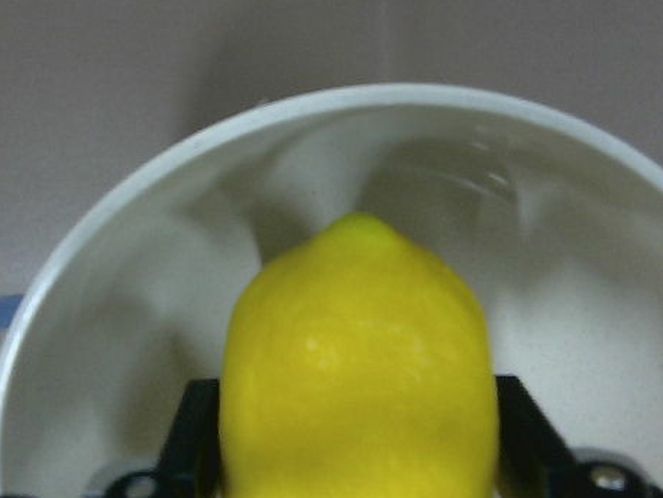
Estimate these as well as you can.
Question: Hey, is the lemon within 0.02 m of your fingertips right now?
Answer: No

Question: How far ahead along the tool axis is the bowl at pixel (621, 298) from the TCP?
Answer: In the pointing direction, the distance still to close between the jaws and the bowl is 0.034 m.

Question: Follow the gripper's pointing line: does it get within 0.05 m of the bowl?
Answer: No

